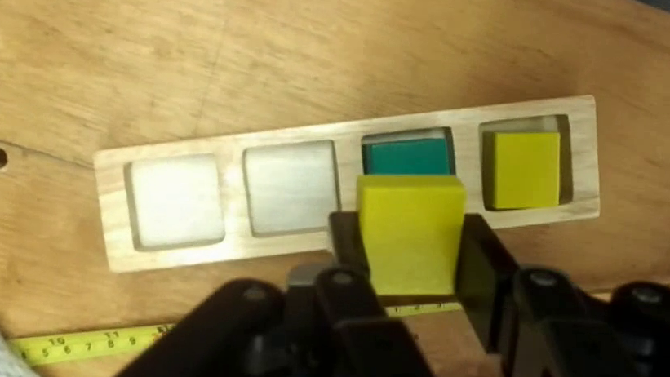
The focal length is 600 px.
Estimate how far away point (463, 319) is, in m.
0.274
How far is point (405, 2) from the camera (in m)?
0.258
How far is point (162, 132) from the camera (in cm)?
26.2
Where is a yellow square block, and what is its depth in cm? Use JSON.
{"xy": [524, 149], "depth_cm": 24.9}
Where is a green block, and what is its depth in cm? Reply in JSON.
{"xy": [419, 156], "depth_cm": 23.9}
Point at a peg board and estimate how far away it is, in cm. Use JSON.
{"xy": [524, 115], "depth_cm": 25.3}
